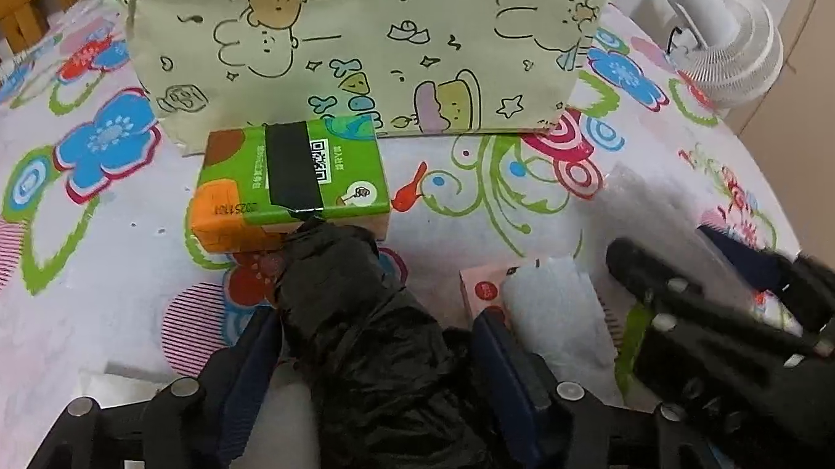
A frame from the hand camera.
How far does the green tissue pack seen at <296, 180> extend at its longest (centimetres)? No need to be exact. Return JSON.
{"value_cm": 7}
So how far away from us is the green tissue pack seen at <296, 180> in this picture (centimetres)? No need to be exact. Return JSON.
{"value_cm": 13}
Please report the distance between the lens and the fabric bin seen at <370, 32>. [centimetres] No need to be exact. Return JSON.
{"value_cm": 13}
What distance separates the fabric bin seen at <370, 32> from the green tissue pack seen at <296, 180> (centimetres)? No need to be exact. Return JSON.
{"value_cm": 6}
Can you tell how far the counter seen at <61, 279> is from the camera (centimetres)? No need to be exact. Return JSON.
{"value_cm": 13}
